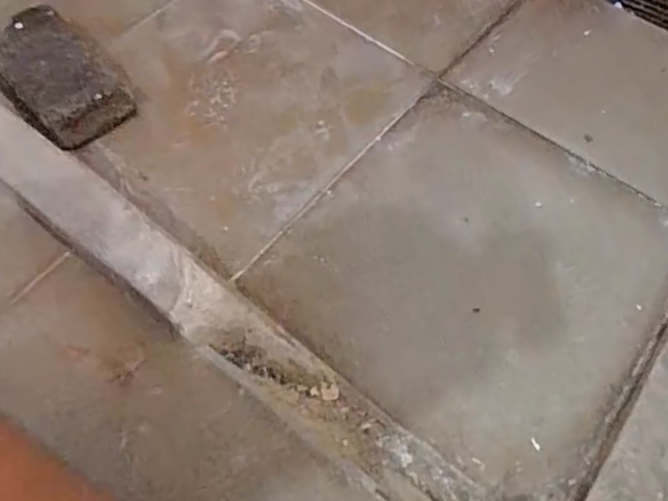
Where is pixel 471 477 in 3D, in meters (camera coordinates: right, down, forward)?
(0.129, 0.208, 0.574)

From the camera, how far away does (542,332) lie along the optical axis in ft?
2.053

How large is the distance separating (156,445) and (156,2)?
641 millimetres

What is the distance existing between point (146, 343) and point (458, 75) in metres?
0.508

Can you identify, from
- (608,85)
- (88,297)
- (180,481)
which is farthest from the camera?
(608,85)

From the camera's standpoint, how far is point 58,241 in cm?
66.8

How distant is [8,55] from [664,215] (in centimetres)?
82.3

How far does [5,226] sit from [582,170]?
0.662 meters

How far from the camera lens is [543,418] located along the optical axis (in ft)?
1.936

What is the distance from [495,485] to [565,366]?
0.136m

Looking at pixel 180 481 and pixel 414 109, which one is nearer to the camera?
pixel 180 481

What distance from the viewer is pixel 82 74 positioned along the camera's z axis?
0.766m

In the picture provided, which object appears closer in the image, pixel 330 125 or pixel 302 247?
pixel 302 247

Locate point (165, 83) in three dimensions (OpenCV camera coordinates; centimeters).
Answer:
(-22.5, -22.8, 82.3)

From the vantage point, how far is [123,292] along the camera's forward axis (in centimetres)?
64.0

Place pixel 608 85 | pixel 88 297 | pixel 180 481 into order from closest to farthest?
pixel 180 481
pixel 88 297
pixel 608 85

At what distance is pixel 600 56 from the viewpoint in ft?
2.579

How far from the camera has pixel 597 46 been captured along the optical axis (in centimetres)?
79.7

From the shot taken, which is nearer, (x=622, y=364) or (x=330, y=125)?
(x=622, y=364)

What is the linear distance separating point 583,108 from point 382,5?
339mm

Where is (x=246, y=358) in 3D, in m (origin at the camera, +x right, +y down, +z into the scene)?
(-0.085, 0.104, 0.628)

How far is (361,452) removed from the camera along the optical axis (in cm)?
58.0

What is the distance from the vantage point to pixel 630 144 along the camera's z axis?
71.6cm
